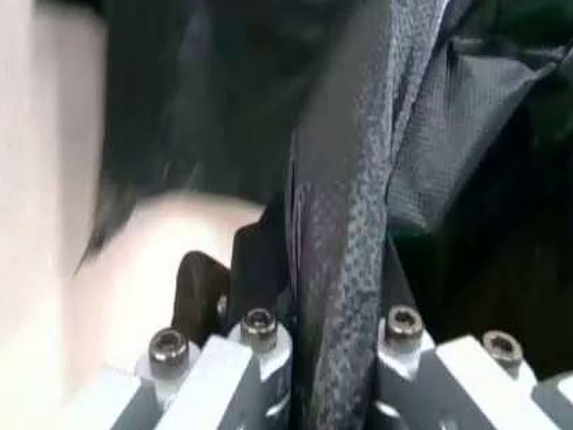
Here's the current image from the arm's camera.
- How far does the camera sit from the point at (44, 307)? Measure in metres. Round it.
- 0.33 metres
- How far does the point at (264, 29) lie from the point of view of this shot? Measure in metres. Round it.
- 0.36 metres
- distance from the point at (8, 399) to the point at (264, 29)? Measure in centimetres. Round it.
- 30 centimetres
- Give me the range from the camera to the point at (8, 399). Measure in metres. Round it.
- 0.33 metres
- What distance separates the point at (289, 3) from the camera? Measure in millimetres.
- 359 millimetres
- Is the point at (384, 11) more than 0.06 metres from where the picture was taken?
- Yes
